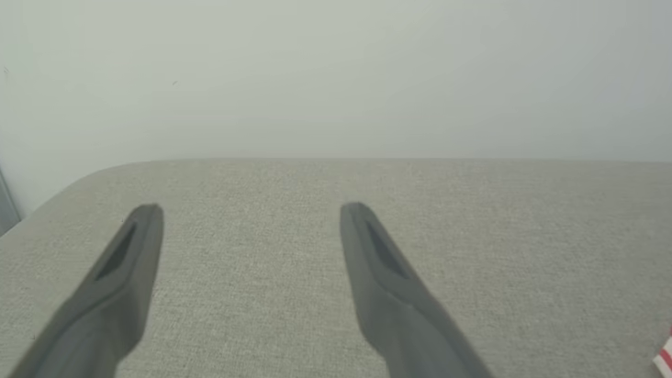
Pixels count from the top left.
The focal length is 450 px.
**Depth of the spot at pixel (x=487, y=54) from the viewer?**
About 61.2cm.

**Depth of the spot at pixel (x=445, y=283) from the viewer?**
About 30.7cm.

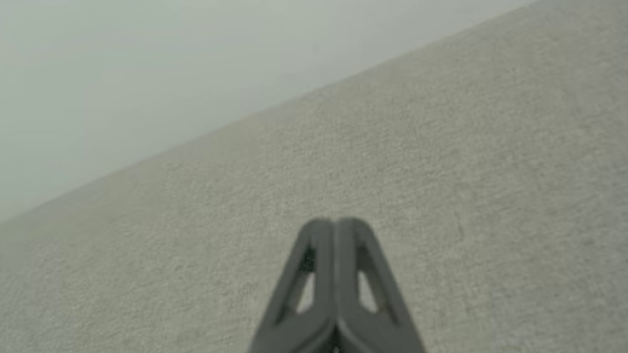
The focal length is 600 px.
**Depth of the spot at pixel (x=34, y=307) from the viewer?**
About 37.0cm.

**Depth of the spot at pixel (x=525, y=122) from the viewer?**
About 29.3cm.

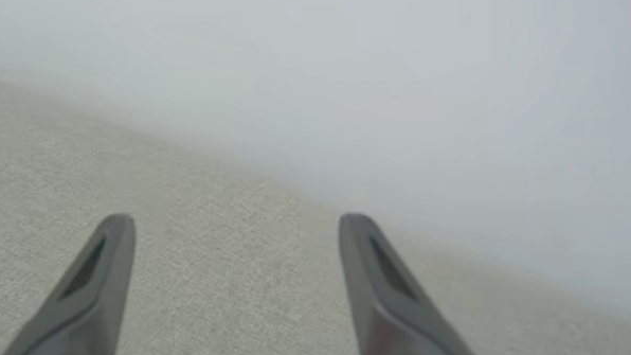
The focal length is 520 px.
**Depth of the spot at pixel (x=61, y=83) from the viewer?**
About 74.8cm.

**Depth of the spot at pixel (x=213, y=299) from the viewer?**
About 31.3cm.

